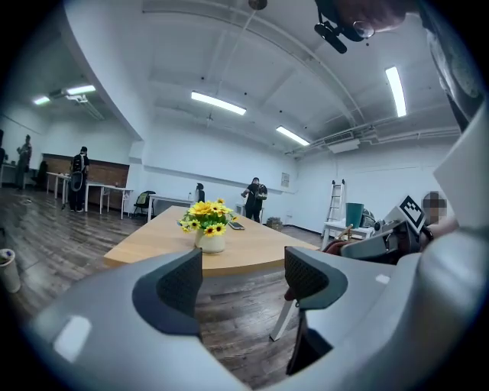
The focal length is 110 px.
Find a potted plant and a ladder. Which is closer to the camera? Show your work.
Potted plant: pixel (208, 219), depth ≈ 34.1 cm
Ladder: pixel (335, 198), depth ≈ 321.9 cm
Comparison: 34.1 < 321.9
Closer: potted plant
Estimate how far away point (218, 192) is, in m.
3.590
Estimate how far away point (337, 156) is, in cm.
327.2
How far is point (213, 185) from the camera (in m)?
3.526
